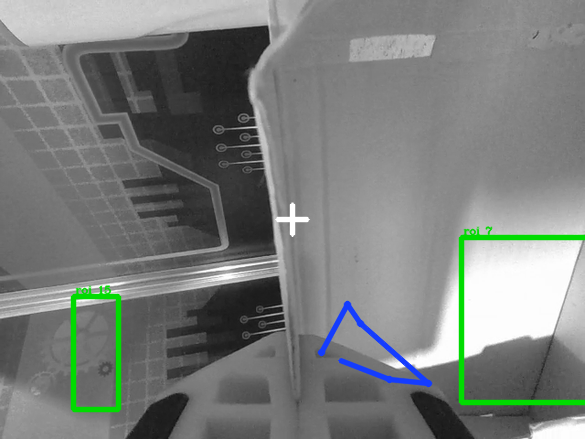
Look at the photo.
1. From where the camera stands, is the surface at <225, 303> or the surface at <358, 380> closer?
the surface at <358, 380>
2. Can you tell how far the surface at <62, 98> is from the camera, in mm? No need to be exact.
456 mm
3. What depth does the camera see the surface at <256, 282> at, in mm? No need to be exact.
866 mm
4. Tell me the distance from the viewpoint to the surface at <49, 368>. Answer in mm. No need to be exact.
730 mm
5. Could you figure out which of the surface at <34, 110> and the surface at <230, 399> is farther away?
the surface at <34, 110>
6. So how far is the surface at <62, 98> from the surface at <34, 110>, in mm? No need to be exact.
44 mm
